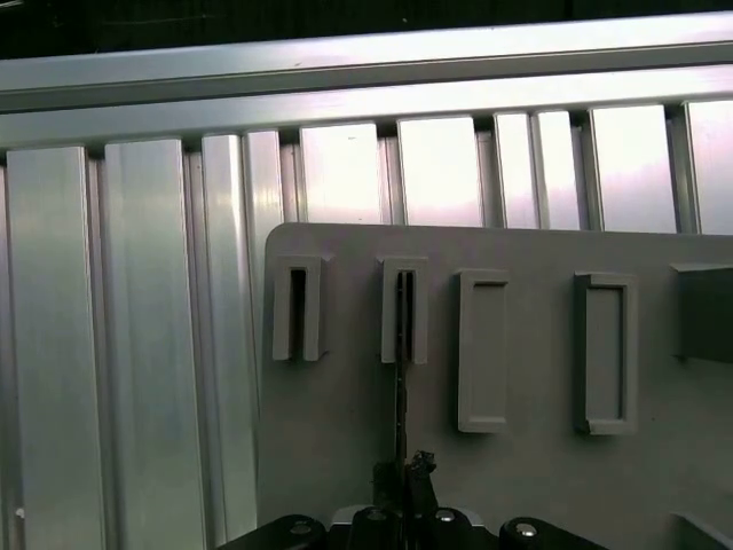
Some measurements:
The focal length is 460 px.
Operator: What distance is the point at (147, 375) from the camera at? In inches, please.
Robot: 7.0in
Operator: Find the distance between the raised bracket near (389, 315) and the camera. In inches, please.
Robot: 6.1in
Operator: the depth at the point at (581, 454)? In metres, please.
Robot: 0.173m
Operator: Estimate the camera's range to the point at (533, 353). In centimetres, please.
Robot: 17.5cm
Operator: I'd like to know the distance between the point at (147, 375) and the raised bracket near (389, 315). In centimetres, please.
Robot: 10.0cm
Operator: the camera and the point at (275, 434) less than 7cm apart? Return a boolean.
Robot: false
